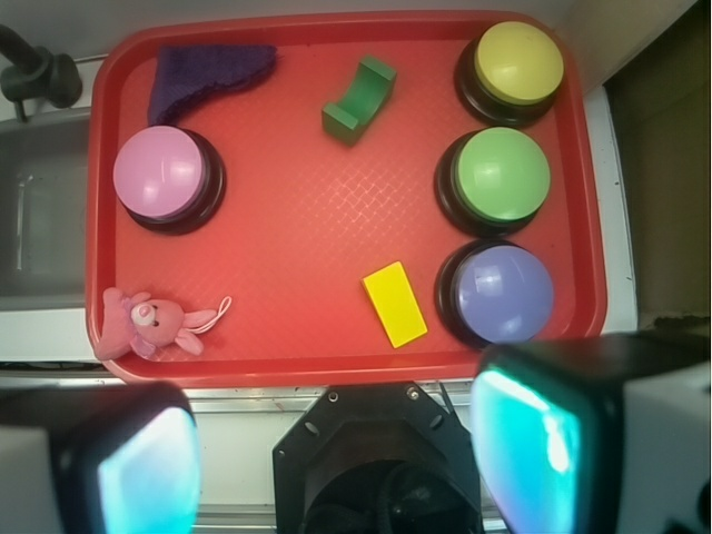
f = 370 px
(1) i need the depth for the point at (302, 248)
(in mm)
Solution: approximately 295 mm
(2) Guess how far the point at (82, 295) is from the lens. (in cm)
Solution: approximately 29.0 cm
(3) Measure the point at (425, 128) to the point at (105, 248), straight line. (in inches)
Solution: approximately 11.0 in
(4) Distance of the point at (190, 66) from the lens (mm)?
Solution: approximately 294 mm
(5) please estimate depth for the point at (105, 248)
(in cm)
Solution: approximately 28.6 cm
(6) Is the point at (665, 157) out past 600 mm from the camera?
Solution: no
